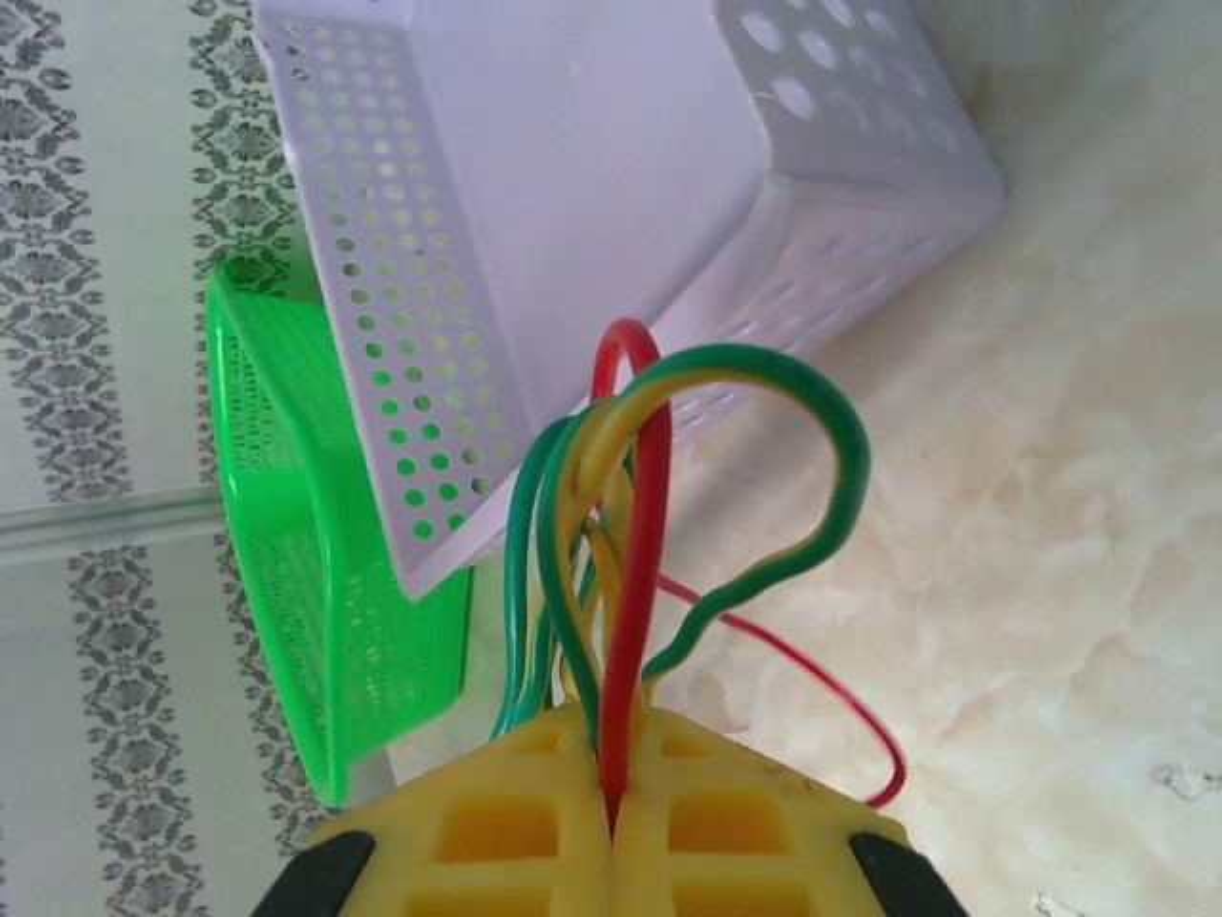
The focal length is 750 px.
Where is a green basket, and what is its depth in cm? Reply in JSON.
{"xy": [363, 660], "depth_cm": 40.6}
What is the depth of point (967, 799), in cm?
19.6
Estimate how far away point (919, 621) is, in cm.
20.1
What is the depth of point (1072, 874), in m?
0.17
